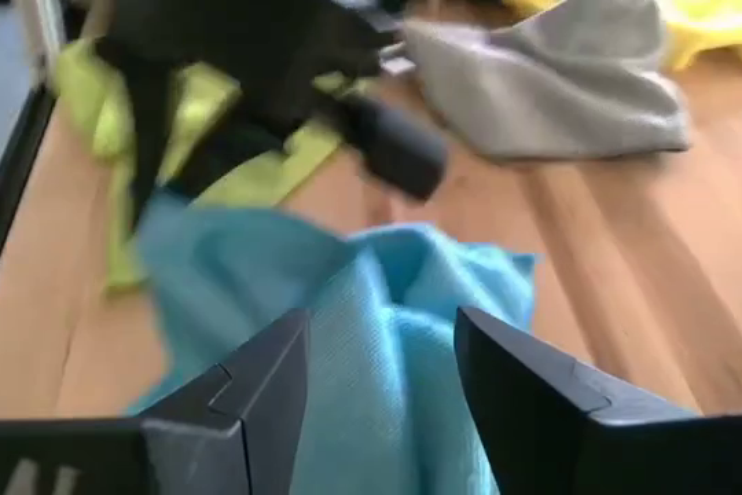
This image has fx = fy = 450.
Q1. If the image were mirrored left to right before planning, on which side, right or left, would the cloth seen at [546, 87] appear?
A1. Left.

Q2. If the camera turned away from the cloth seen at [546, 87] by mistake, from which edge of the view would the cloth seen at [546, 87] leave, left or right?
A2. Right.

